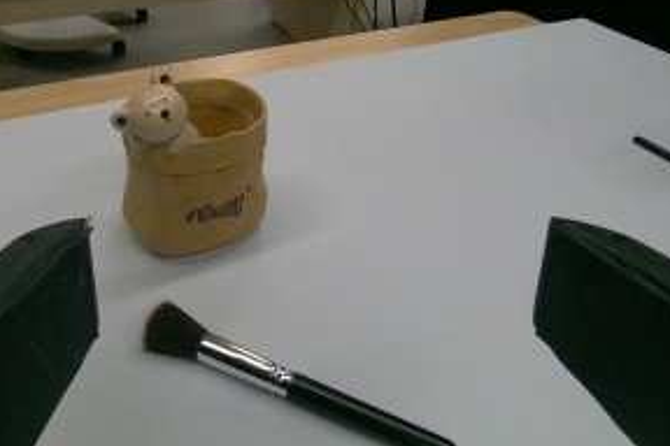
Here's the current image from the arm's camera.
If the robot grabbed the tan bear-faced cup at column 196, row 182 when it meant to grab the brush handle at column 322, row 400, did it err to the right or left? left
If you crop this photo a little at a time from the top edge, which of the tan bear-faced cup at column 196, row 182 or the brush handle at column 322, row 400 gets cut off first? the tan bear-faced cup
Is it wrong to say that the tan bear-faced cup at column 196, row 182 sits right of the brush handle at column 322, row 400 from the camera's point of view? yes
